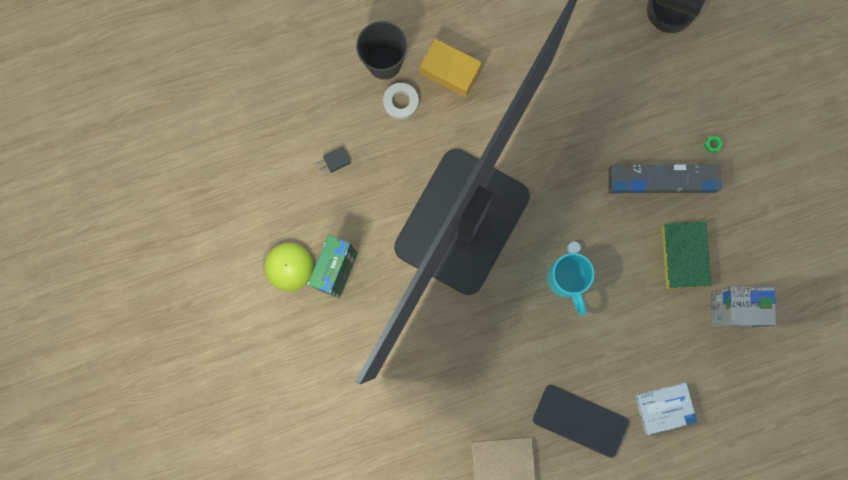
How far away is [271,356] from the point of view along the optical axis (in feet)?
6.163

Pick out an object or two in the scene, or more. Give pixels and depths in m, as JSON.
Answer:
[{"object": "box", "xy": [743, 307], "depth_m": 1.749}]

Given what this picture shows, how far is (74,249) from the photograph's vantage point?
1901 mm

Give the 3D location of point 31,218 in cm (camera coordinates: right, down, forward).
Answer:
(-69.0, -3.8, 190.7)

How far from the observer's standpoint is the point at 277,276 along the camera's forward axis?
5.976ft

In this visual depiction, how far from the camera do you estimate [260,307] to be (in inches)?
74.31

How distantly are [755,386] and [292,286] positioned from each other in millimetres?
811

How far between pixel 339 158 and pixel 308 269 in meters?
0.207

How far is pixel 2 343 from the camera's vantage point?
6.184ft

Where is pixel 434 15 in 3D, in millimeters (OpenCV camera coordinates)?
(19, -401, 1940)

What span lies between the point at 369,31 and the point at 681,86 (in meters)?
0.560

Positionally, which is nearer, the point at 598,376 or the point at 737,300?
the point at 737,300

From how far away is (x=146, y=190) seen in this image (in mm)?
1911

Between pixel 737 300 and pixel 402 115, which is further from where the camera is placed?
pixel 402 115

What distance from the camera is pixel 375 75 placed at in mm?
1897

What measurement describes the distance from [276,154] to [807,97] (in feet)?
3.095

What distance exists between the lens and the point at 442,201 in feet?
6.215
